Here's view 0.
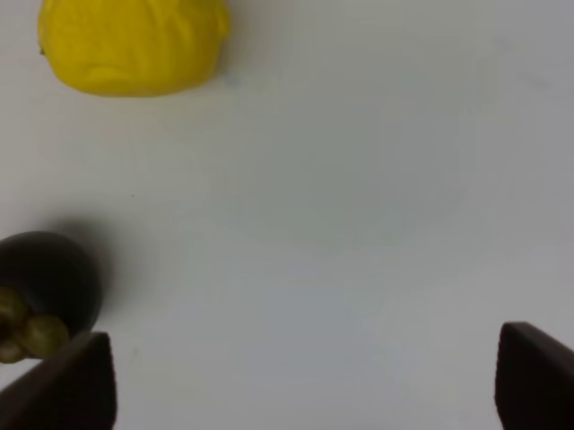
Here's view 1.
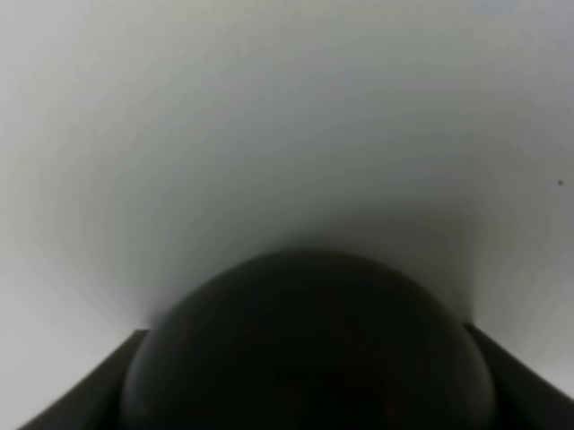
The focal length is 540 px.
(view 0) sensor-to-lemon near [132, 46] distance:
24.4 centimetres.
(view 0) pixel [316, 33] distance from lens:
28.9 centimetres.
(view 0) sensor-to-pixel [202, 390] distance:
31.2 centimetres.
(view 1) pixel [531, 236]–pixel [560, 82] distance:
3.4 centimetres.
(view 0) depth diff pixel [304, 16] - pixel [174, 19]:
4.2 centimetres.
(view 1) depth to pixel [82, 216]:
11.1 centimetres.
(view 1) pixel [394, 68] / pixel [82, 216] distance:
6.8 centimetres.
